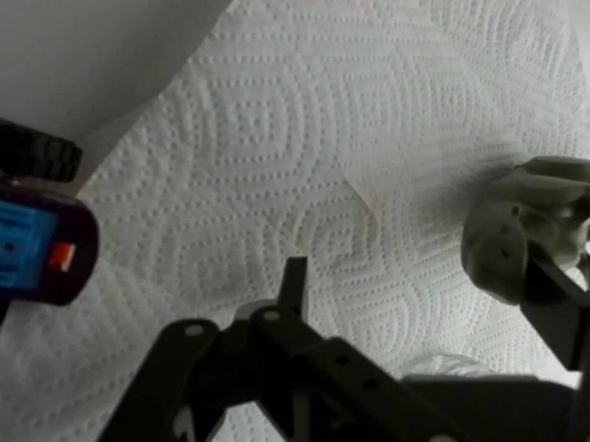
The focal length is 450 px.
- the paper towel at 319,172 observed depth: 0.166 m
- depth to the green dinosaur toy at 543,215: 0.164 m
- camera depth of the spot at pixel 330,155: 0.167 m
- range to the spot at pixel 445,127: 0.200 m
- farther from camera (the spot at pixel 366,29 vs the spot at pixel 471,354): the spot at pixel 471,354
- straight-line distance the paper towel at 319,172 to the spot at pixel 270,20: 0.053 m
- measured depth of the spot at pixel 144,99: 0.147 m
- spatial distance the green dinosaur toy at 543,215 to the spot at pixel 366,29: 0.097 m
